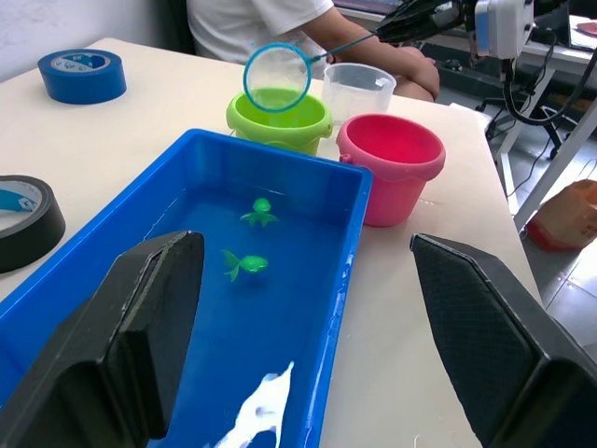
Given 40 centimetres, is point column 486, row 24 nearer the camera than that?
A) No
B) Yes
B
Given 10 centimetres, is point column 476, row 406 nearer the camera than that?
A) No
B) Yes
B
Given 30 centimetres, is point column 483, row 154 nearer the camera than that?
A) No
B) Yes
A
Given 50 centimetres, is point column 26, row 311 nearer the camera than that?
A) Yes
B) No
A
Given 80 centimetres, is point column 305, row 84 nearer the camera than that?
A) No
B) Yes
B
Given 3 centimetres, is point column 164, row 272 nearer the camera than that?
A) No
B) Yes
A
